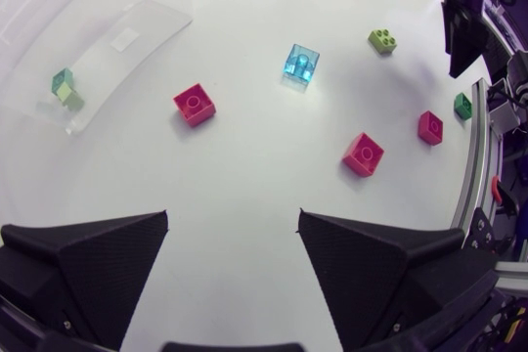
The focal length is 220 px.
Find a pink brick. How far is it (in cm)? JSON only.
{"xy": [195, 104], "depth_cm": 22.0}
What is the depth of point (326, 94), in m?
0.23
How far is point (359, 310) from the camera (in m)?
0.05
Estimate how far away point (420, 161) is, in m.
0.20
